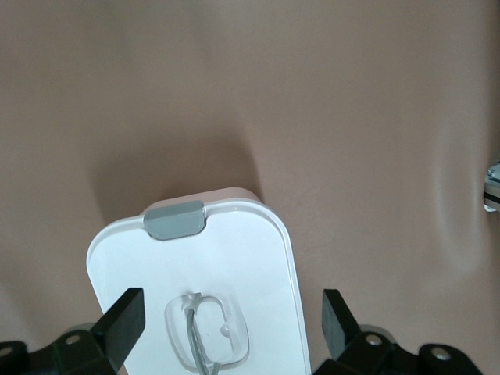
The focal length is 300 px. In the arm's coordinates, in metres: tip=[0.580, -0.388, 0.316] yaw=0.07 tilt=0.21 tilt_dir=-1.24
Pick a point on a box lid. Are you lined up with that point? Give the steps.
Box lid: pixel (223, 275)
Spot straight below the gripper: (233, 203)
Offset right in the picture ≈ -0.016 m
Offset up in the picture ≈ -0.087 m
Picture right, in the arm's axes = (cos(yaw), sin(yaw)) = (cos(0.07), sin(0.07)) = (0.998, 0.070)
Picture up, in the arm's axes = (-sin(yaw), cos(yaw)) = (-0.070, 0.998)
Move = offset right × picture right + offset up × picture up = -0.016 × (0.998, 0.070) + (-0.087) × (-0.070, 0.998) = (-0.010, -0.088) m
New position = tip + move = (0.580, -0.388) + (-0.010, -0.088) = (0.570, -0.476) m
Length of the move = √((-0.010)² + (-0.088)²) = 0.089 m
Lined up (within 0.02 m)? 0.089 ≥ 0.02, so no
